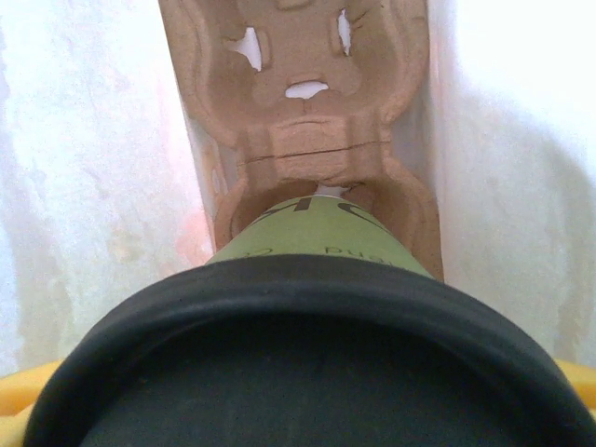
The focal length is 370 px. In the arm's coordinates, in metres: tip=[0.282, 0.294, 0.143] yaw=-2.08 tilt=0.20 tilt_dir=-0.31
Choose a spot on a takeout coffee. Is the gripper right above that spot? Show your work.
Takeout coffee: pixel (312, 237)
Spot straight below the gripper: (307, 228)
Gap right in the picture ≈ 0.003 m
Gap up in the picture ≈ 0.029 m (as if seen from straight overhead; perspective puts the point's pixel below the landing spot)
Picture right, in the arm's axes = (cos(yaw), sin(yaw)) = (cos(-2.08), sin(-2.08)) = (-0.487, -0.873)
Picture up, in the arm's axes = (-sin(yaw), cos(yaw)) = (0.873, -0.487)
Move = gap right × picture right + gap up × picture up = 0.003 × (-0.487, -0.873) + 0.029 × (0.873, -0.487) = (0.024, -0.017) m
Target = tip + move = (0.282, 0.294) + (0.024, -0.017) = (0.306, 0.277) m
Distance to move = √(0.024² + (-0.017)²) = 0.029 m
Lined up (within 0.02 m)? 0.029 ≥ 0.02, so no
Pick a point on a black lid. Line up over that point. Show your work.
Black lid: pixel (298, 354)
Spot straight below the gripper: (307, 228)
Gap right in the picture ≈ 0.001 m
Gap up in the picture ≈ 0.022 m (as if seen from straight overhead; perspective puts the point's pixel below the landing spot)
Picture right, in the arm's axes = (cos(yaw), sin(yaw)) = (cos(-2.08), sin(-2.08)) = (-0.487, -0.873)
Picture up, in the arm's axes = (-sin(yaw), cos(yaw)) = (0.873, -0.487)
Move = gap right × picture right + gap up × picture up = 0.001 × (-0.487, -0.873) + 0.022 × (0.873, -0.487) = (0.019, -0.012) m
Target = tip + move = (0.282, 0.294) + (0.019, -0.012) = (0.301, 0.282) m
Distance to move = √(0.019² + (-0.012)²) = 0.022 m
Already lined up (within 0.02 m)? 0.022 ≥ 0.02, so no
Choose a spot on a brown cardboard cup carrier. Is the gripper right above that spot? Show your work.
Brown cardboard cup carrier: pixel (298, 93)
Spot straight below the gripper: (307, 228)
Gap right in the picture ≈ -0.004 m
Gap up in the picture ≈ 0.075 m
Picture right, in the arm's axes = (cos(yaw), sin(yaw)) = (cos(-2.08), sin(-2.08)) = (-0.487, -0.873)
Picture up, in the arm's axes = (-sin(yaw), cos(yaw)) = (0.873, -0.487)
Move = gap right × picture right + gap up × picture up = -0.004 × (-0.487, -0.873) + 0.075 × (0.873, -0.487) = (0.067, -0.033) m
Target = tip + move = (0.282, 0.294) + (0.067, -0.033) = (0.349, 0.261) m
Distance to move = √(0.067² + (-0.033)²) = 0.075 m
Lined up (within 0.02 m)? 0.075 ≥ 0.02, so no
